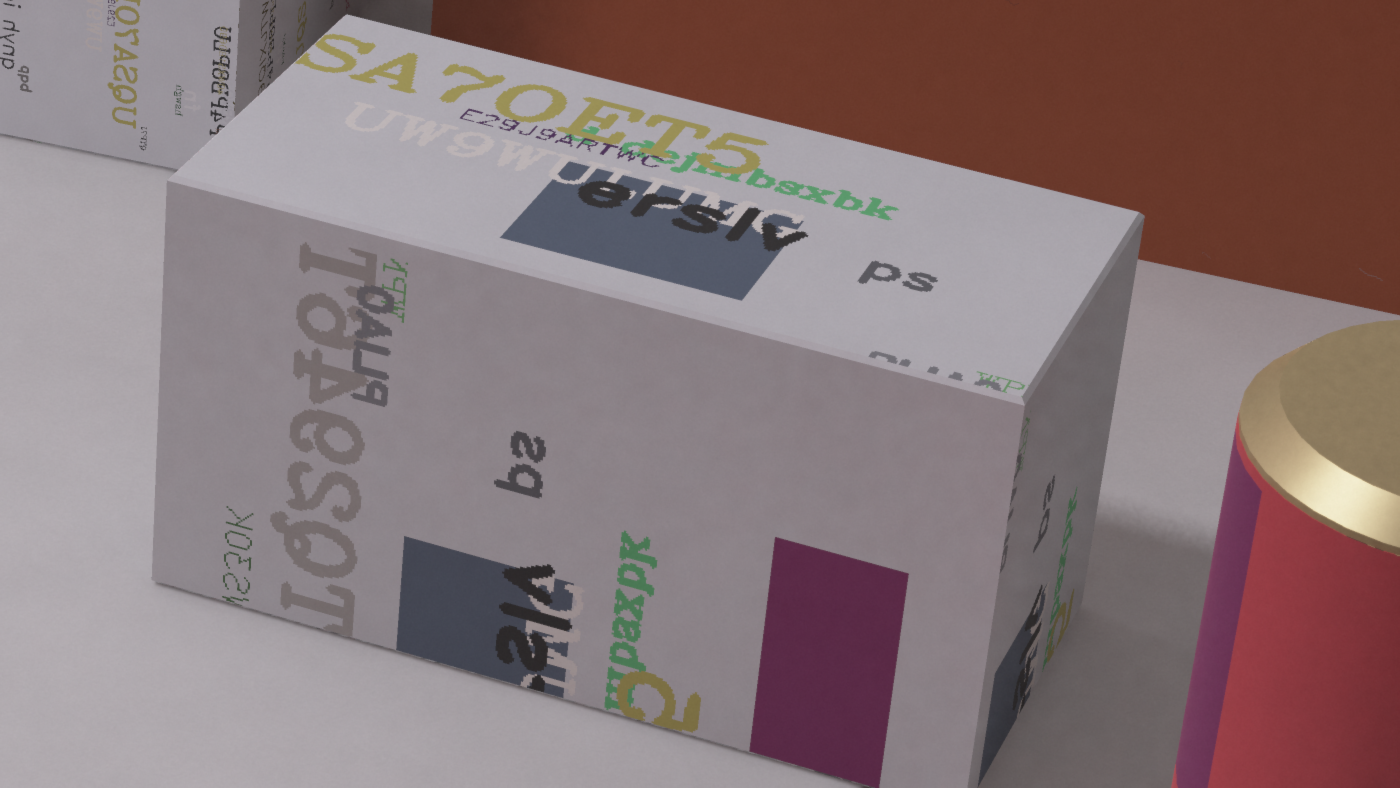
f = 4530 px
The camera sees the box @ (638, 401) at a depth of 665 millimeters.
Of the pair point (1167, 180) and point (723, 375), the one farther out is point (1167, 180).
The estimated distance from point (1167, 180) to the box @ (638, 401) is 193 millimeters.
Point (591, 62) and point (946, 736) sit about 217 millimeters from each other.
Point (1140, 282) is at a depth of 830 millimeters.
